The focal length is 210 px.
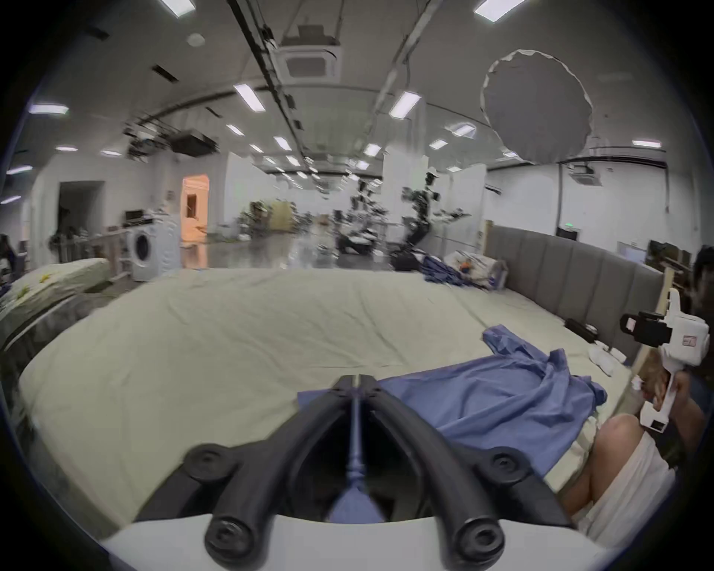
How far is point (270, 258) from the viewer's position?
11.989 feet

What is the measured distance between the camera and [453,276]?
106.3 centimetres

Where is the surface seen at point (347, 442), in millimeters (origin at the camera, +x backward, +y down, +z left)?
(-80, 72, 5)

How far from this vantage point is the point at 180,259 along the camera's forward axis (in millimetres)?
2299

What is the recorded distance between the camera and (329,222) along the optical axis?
718.7 cm

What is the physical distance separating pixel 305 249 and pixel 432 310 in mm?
4301

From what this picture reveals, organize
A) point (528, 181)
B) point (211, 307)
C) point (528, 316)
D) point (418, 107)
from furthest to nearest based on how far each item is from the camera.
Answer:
point (528, 181)
point (418, 107)
point (528, 316)
point (211, 307)

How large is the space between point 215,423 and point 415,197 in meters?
3.071

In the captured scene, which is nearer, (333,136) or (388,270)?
(388,270)

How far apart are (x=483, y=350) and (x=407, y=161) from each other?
661.2cm

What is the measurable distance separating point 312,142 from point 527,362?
8406mm

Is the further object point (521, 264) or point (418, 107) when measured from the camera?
point (418, 107)

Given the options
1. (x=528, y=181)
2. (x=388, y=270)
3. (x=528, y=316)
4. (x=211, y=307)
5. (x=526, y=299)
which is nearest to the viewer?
(x=211, y=307)

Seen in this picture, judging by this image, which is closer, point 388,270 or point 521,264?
point 521,264

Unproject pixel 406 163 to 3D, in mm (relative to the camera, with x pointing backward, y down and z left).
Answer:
(-5616, -3761, -1499)

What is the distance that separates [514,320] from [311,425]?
826mm

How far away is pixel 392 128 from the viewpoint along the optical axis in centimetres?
533.5

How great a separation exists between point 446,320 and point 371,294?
0.962ft

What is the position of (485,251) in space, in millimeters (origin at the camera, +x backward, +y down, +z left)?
(-1197, -230, -833)

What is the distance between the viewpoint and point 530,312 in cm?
71.1

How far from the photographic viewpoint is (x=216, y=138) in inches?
194.19

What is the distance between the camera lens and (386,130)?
5.637 m

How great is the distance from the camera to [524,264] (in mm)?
891
